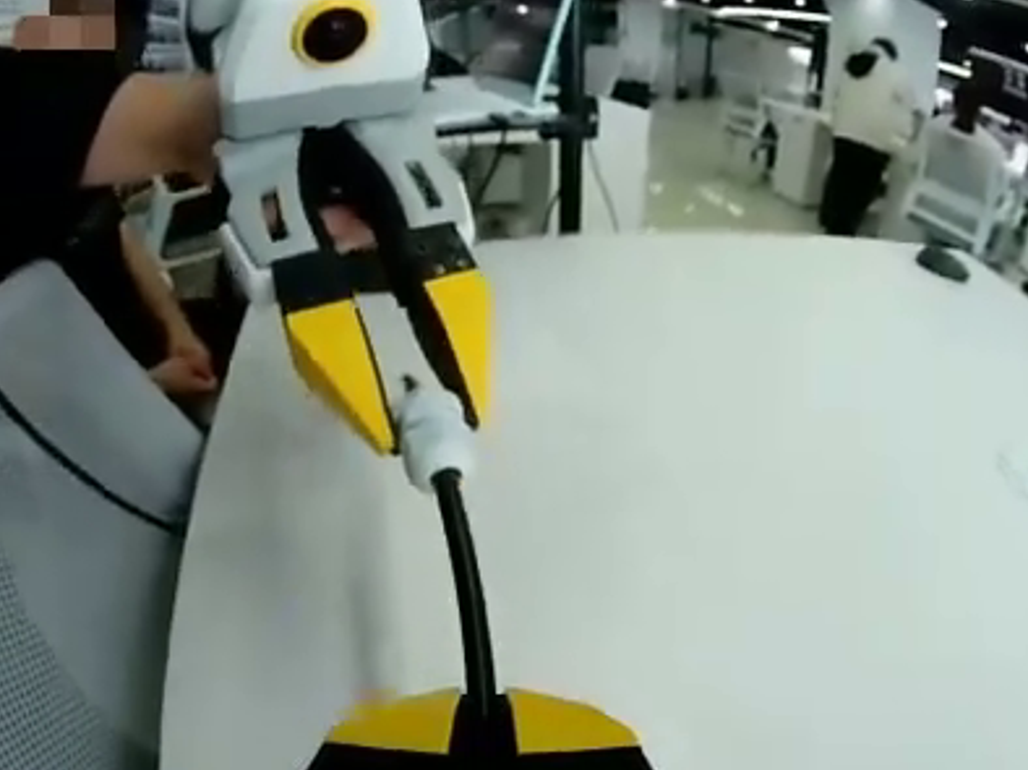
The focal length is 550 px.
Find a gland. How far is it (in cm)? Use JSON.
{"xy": [437, 431], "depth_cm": 15.2}
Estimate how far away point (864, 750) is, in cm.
15.7
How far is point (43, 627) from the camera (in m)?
0.181
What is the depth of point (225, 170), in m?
0.173
